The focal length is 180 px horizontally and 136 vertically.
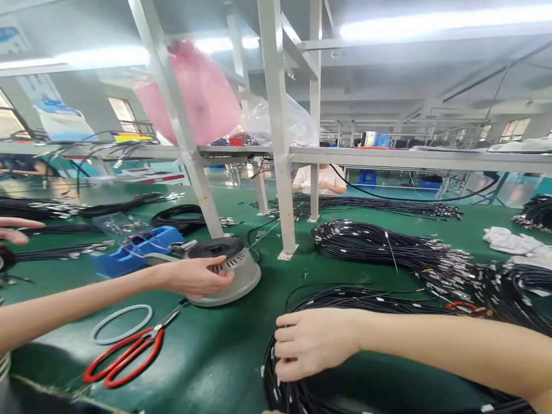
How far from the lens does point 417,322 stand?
0.579 feet

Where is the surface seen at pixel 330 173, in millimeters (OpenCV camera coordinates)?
(450, -375, 1445)

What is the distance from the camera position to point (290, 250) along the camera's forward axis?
596mm

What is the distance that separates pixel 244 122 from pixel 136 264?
68.7 cm

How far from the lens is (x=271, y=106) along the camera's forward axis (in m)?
0.400

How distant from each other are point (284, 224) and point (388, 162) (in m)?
0.377

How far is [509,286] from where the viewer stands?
0.274m

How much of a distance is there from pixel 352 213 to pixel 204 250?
2.171 ft

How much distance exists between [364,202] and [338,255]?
63.7cm

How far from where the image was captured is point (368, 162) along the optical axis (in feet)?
1.447

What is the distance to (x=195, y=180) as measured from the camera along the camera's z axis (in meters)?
0.633

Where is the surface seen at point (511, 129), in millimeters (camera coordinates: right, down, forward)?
(9298, -4195, 4867)

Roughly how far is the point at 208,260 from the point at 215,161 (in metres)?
0.438

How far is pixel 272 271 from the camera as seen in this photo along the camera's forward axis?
1.780ft

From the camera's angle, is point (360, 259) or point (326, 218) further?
point (326, 218)

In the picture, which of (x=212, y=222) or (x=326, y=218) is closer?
(x=212, y=222)

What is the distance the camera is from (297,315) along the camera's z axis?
247mm

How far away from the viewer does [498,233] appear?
51.0 centimetres

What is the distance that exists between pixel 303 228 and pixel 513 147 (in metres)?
0.713

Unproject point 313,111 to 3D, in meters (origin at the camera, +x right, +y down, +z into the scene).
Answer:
(0.132, -0.446, 0.613)
